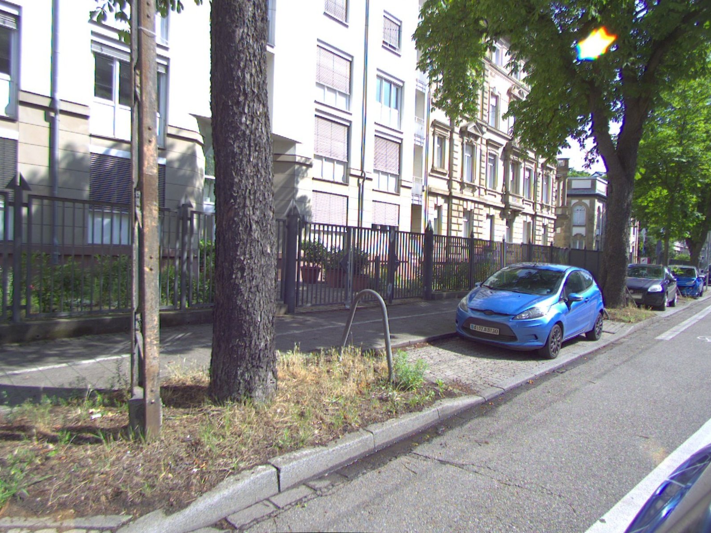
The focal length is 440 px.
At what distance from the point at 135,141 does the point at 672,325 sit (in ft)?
41.6

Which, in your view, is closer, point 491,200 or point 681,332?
point 681,332

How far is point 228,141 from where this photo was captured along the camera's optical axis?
12.0ft

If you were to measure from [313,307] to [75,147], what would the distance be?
7.67 metres

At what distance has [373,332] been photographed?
7.90 metres

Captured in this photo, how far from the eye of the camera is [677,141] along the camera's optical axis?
20.7 m

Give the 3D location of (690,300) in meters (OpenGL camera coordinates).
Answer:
(12.99, -1.29, -18.12)

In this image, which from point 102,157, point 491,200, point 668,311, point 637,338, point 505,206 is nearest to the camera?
point 637,338

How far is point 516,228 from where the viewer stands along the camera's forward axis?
32071mm

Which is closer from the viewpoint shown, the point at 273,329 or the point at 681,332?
the point at 273,329

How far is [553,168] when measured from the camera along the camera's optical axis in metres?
36.3

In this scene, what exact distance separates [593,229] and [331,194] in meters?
37.4

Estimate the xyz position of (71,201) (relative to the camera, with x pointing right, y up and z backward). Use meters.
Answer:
(-7.58, 1.65, -11.26)

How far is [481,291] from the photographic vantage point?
8.04 meters

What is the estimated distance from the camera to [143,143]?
295 cm

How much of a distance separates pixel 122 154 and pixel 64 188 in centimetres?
183

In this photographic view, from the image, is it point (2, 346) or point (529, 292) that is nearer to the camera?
point (2, 346)

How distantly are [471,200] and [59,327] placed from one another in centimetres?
2397

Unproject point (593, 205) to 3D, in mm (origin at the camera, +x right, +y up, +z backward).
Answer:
(23939, 5911, -46318)

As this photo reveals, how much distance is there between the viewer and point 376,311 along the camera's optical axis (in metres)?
10.4

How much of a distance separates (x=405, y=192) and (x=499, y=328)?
619 inches

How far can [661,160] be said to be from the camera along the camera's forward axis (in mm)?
18936

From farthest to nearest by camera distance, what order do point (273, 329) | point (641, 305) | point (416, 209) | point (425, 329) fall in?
1. point (416, 209)
2. point (641, 305)
3. point (425, 329)
4. point (273, 329)
